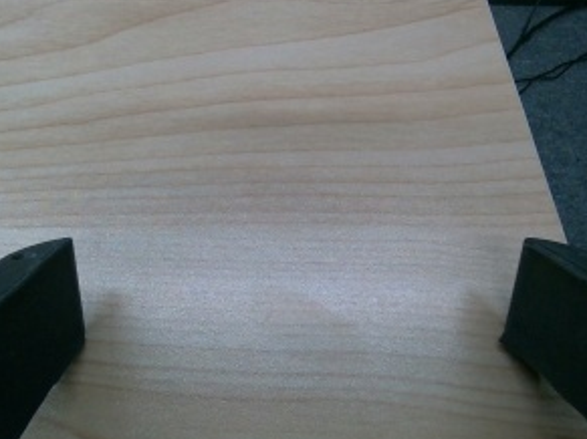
Seen from the camera, the spot at (150, 73) lies further off than the spot at (317, 397) by about 3.9 cm.
Seen from the camera, the spot at (271, 204) lies further off than the spot at (555, 246) by about 2.8 cm.
Seen from the camera, the spot at (303, 190) lies at a depth of 11.5 cm.
